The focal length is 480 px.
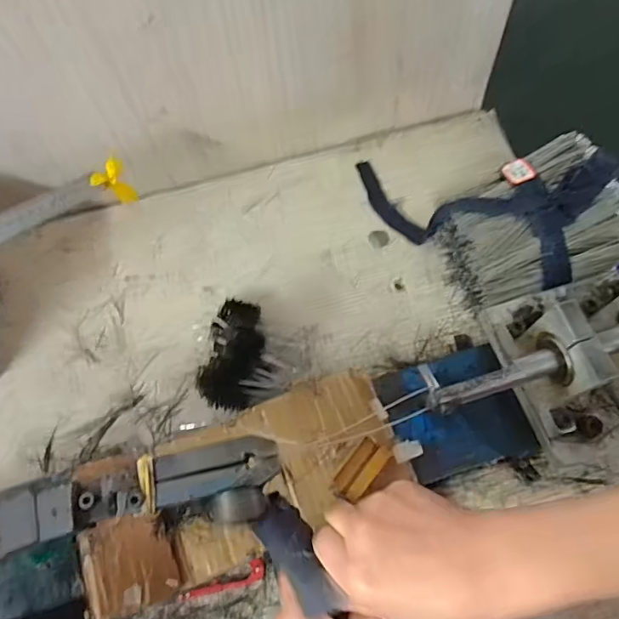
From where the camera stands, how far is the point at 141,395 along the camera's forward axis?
50.3 centimetres

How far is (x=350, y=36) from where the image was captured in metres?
0.52

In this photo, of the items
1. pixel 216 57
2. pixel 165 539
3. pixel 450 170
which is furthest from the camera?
pixel 450 170

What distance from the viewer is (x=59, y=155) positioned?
0.52 meters

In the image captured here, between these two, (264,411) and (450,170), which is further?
(450,170)

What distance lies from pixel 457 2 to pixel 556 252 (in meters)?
0.29

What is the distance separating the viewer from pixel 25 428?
493 millimetres

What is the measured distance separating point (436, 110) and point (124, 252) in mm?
435

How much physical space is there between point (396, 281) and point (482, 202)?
0.12 metres

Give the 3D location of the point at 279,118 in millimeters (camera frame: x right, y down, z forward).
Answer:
(-36, -226, 574)

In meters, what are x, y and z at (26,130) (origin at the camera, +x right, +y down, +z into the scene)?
(-0.288, -0.182, 0.493)

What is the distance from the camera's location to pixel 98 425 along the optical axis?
0.49 m

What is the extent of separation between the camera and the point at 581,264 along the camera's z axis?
46.7cm

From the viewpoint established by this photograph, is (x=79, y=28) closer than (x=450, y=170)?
Yes

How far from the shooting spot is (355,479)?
0.41 m

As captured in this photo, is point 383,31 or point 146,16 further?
point 383,31

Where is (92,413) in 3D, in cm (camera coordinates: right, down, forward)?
(-22.3, 10.7, 49.8)

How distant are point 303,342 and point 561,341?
253mm

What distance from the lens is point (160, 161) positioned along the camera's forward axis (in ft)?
1.87

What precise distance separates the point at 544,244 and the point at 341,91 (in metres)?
0.29

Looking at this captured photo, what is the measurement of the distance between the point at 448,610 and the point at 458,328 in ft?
1.00

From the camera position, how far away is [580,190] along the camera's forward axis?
45.1 cm

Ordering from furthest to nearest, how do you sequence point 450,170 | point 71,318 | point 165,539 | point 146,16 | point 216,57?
1. point 450,170
2. point 71,318
3. point 216,57
4. point 146,16
5. point 165,539
